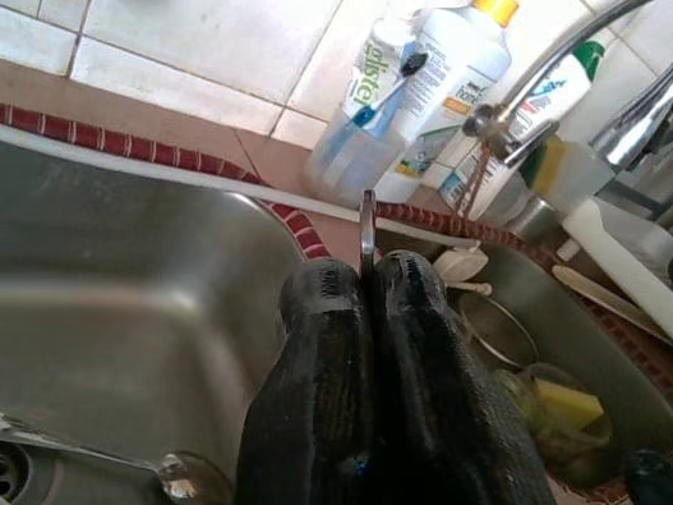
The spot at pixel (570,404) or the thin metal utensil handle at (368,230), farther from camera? the spot at pixel (570,404)
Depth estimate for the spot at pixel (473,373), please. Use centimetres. 6.8 centimetres
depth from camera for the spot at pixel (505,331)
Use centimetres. 71.3 centimetres
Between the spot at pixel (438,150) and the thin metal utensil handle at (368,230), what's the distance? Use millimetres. 433 millimetres
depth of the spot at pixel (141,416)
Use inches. 15.1 inches
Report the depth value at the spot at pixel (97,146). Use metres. 0.350 metres
